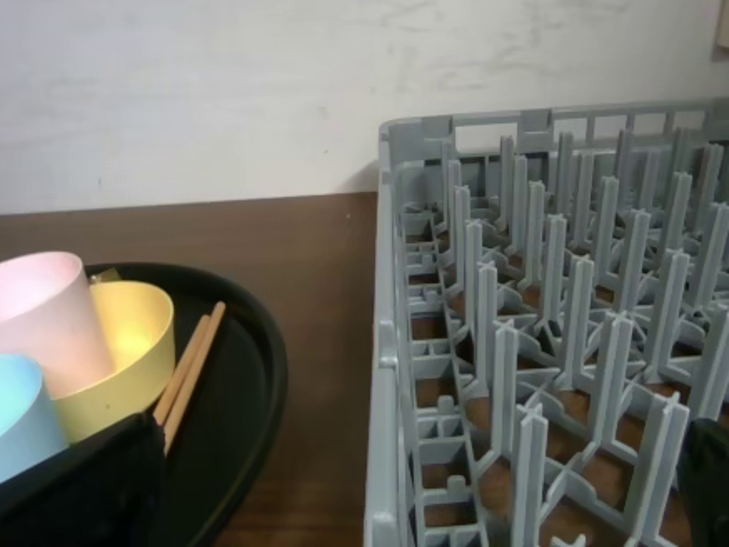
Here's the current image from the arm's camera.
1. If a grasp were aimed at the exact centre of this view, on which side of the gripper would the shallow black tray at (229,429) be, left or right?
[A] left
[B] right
[A]
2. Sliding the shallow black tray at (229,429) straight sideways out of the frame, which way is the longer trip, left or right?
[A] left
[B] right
[B]
